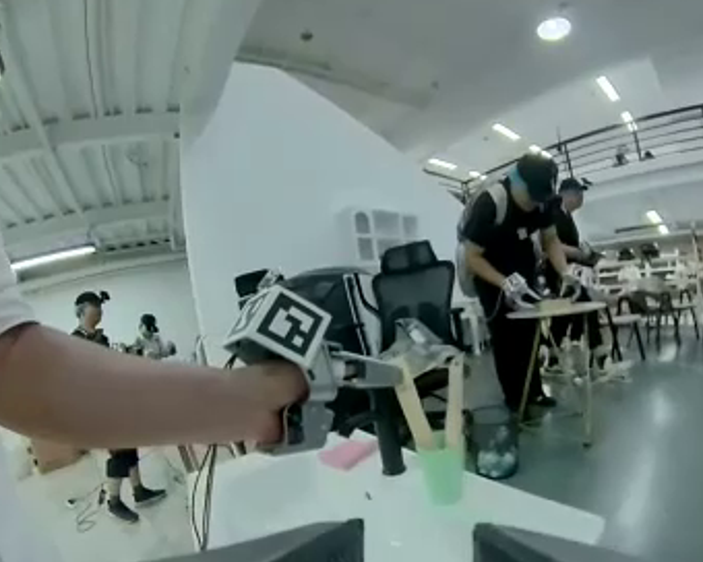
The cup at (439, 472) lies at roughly 1ft from the camera.
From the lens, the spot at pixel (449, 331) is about 5ft away.
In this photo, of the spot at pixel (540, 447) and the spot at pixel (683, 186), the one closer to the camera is the spot at pixel (540, 447).
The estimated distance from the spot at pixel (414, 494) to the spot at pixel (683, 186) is 21ft.
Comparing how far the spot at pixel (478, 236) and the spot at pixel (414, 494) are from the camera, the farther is the spot at pixel (478, 236).
